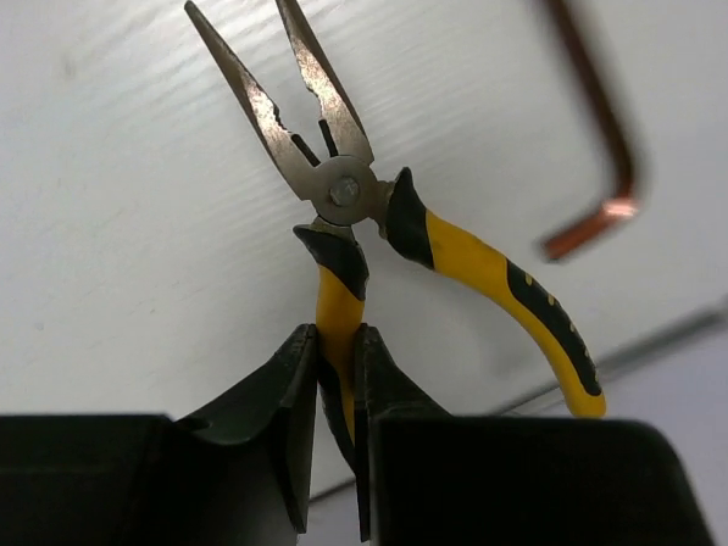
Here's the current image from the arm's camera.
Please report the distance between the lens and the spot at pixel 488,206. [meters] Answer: Looks like 0.182 m.
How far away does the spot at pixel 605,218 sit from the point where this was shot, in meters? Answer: Around 0.187 m.
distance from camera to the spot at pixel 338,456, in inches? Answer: Maybe 8.5 in.
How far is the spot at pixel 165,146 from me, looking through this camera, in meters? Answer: Approximately 0.165 m.
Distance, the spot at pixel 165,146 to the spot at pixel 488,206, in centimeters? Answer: ~11.9 cm
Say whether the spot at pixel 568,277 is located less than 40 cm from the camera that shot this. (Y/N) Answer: Y.
